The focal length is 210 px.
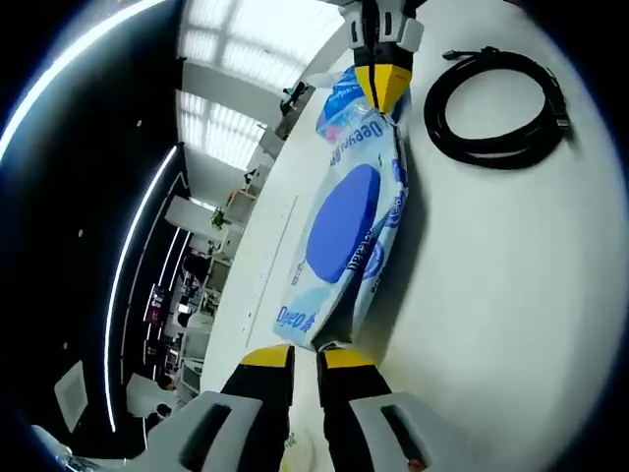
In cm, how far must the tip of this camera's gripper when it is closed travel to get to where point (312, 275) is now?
5.7

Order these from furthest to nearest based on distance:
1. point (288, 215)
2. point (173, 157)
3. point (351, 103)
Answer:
point (173, 157) > point (288, 215) > point (351, 103)

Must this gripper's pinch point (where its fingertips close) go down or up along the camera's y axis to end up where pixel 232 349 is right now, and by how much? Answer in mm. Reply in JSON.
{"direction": "down", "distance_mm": 177}

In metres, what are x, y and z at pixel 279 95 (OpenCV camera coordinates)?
(-0.373, -1.890, 2.040)

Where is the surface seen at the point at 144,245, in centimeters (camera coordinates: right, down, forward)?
(-369.1, -8.7, 358.7)

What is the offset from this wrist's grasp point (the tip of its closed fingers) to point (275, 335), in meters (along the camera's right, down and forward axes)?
(-0.040, 0.058, 0.119)

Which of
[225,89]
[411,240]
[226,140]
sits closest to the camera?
[411,240]

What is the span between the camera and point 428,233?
11.5 centimetres

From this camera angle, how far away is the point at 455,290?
0.086 m

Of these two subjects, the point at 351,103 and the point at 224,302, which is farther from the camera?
the point at 224,302

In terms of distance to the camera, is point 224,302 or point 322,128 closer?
point 322,128

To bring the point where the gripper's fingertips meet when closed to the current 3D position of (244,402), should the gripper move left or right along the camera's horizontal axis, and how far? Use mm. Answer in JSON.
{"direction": "left", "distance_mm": 20}

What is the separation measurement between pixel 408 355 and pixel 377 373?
0.113ft

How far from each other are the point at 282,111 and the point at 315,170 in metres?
2.266

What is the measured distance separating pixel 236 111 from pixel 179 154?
7.387 ft

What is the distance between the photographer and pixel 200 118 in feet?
8.611

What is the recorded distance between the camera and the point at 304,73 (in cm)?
165.9

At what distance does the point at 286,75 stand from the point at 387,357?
8.584 feet

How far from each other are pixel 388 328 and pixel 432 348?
0.034m

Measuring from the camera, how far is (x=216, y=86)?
193.6cm

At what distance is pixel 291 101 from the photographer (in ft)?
5.793

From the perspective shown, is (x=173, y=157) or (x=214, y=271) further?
(x=173, y=157)

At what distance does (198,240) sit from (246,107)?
363.2 cm

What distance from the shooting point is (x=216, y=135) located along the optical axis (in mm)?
3020

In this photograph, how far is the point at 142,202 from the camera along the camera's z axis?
284.2 centimetres

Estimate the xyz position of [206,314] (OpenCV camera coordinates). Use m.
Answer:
(-1.270, 0.800, 2.260)

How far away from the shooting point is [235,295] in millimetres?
575
